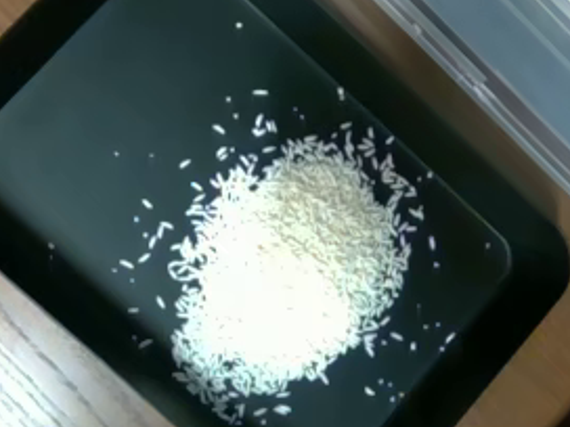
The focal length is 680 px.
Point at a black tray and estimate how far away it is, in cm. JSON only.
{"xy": [172, 28], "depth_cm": 34.8}
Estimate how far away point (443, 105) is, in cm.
36.1
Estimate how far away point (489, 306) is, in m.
0.36
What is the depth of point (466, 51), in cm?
36.2
